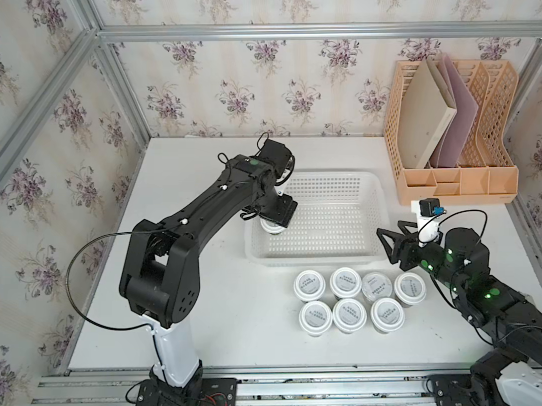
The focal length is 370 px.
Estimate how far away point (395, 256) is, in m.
0.72
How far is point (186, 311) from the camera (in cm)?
51.5
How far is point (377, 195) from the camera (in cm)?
97.3
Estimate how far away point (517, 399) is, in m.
0.61
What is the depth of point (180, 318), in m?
0.50
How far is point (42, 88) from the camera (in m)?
0.78
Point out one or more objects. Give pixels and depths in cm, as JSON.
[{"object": "peach plastic file organizer", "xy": [445, 122], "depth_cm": 90.1}, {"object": "aluminium mounting rail", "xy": [509, 401], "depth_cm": 62.2}, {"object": "purple folder", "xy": [447, 150], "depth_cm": 105.4}, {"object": "beige folder", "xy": [426, 99], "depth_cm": 99.4}]
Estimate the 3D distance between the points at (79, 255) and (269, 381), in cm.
52.3
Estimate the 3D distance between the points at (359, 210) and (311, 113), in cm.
36.9
